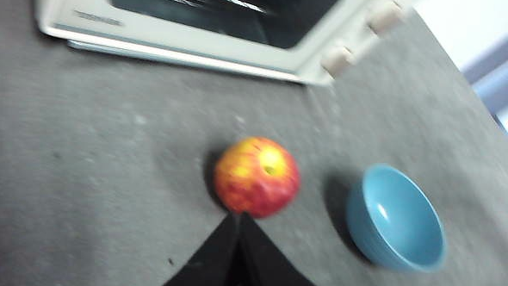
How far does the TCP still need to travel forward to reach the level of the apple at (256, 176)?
I'd say 7.5 inches.

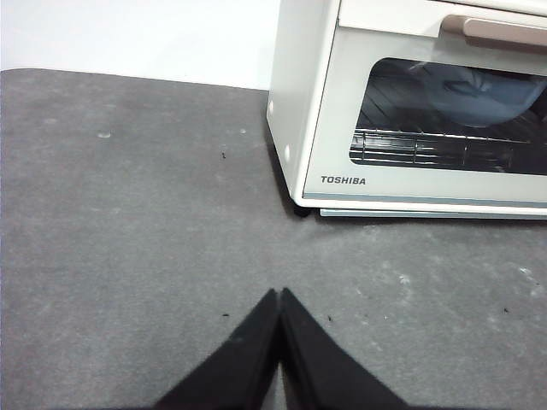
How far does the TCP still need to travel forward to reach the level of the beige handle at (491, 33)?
I'd say 6.8 inches.

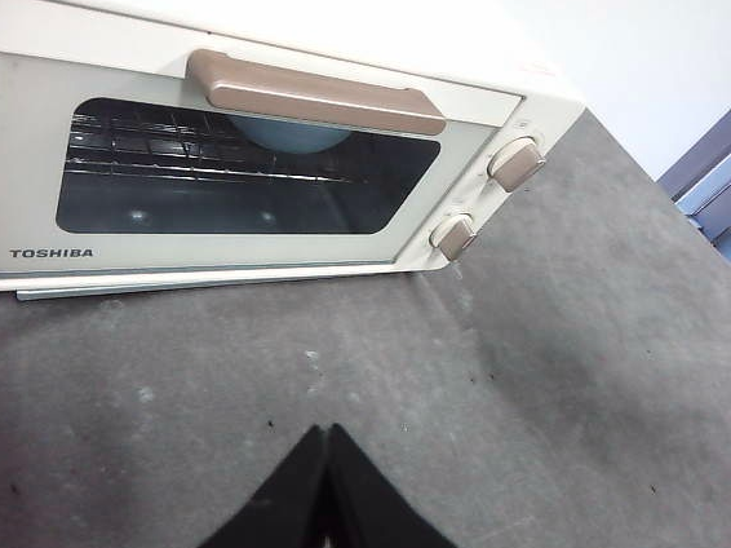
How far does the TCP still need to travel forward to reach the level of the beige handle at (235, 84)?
I'd say 6.0 inches.

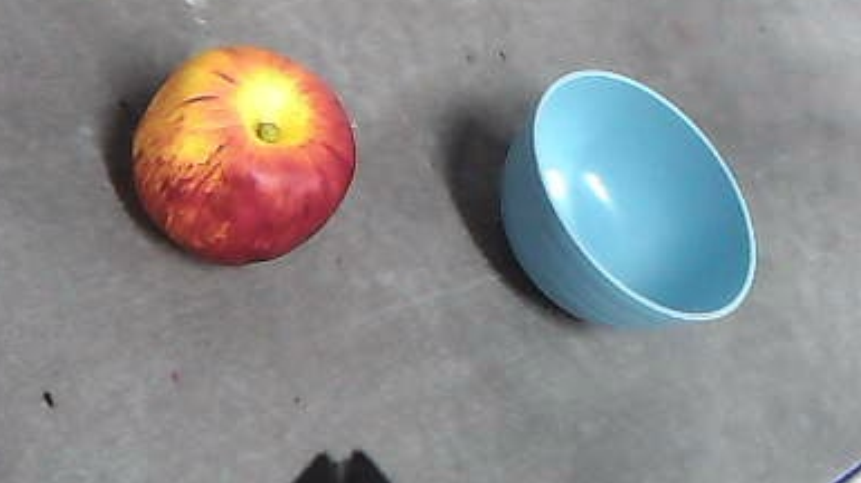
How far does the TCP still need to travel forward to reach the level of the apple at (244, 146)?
I'd say 8.3 inches.

